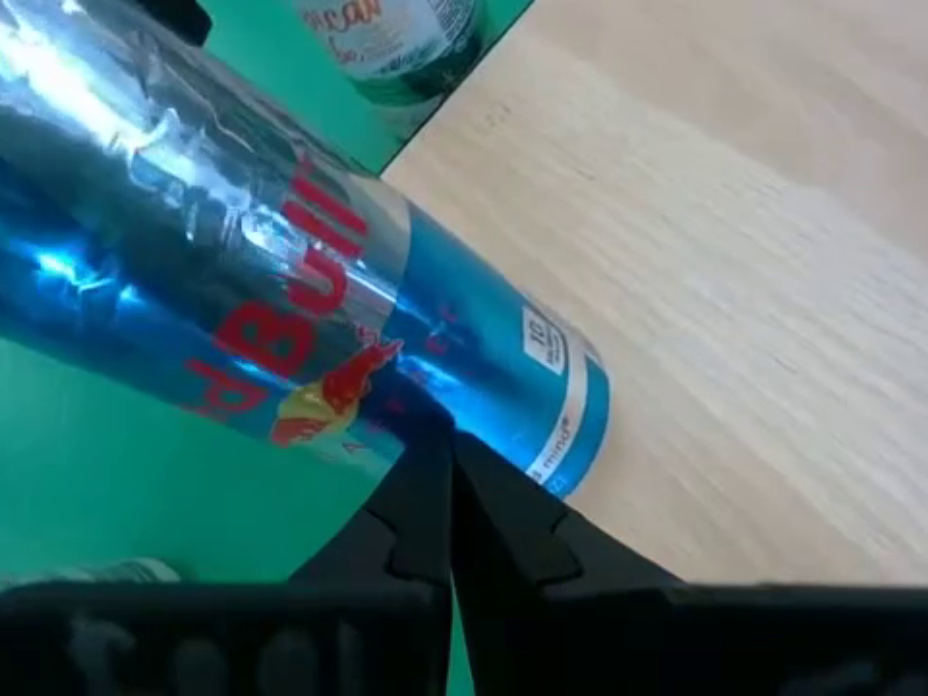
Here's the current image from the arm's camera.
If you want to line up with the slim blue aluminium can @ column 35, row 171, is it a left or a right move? Left.
